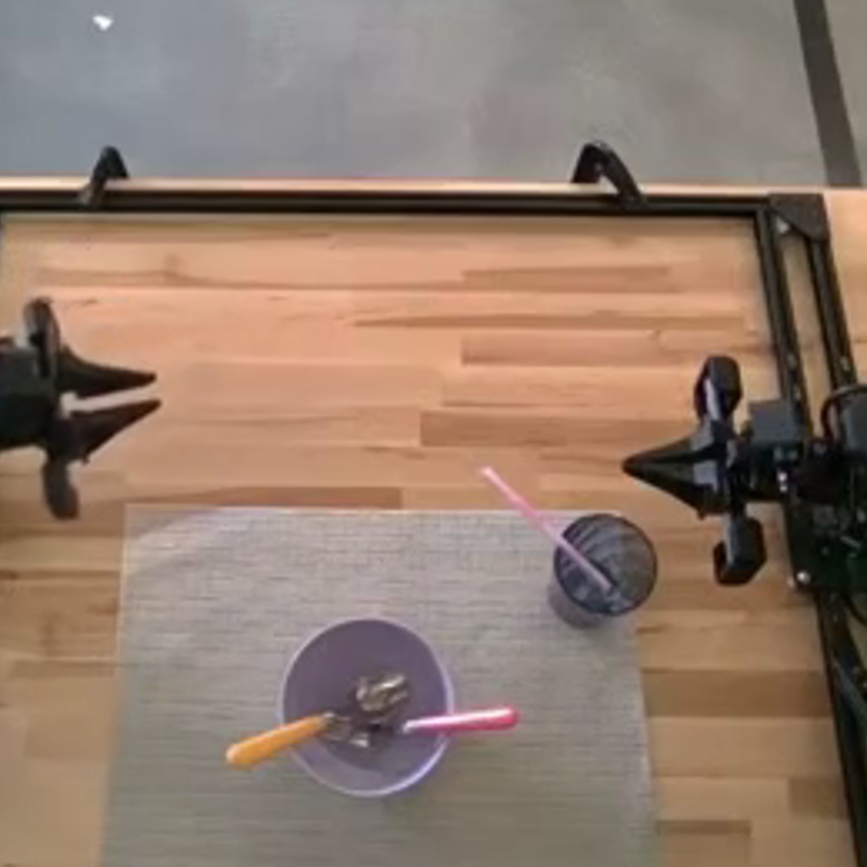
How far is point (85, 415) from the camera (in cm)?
85.4
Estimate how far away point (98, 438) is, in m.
0.88
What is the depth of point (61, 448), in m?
0.84
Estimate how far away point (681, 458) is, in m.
0.89
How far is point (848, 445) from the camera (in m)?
0.82
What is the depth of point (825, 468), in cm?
85.4
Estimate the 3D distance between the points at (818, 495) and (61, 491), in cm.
60.4
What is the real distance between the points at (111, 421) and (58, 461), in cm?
5.7
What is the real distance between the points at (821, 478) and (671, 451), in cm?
11.8
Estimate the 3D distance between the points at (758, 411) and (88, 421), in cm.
52.8
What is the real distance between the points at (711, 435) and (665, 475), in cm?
5.0
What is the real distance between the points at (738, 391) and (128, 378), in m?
0.51
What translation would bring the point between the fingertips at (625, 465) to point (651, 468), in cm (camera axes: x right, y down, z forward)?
1.9, 0.2, -1.2
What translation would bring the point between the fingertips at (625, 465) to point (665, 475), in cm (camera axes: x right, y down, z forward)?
2.9, 0.7, -1.5
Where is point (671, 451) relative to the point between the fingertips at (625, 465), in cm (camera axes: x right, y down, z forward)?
3.7, -1.2, -0.8
